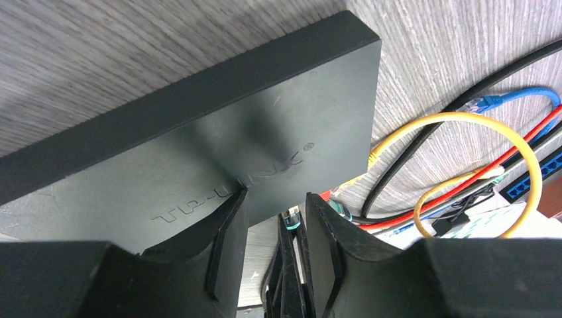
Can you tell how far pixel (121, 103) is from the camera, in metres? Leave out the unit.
0.113

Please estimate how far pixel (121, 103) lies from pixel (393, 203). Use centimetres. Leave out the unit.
30.7

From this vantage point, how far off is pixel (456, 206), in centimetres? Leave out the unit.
40.9

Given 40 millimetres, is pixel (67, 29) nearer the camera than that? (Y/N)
N.

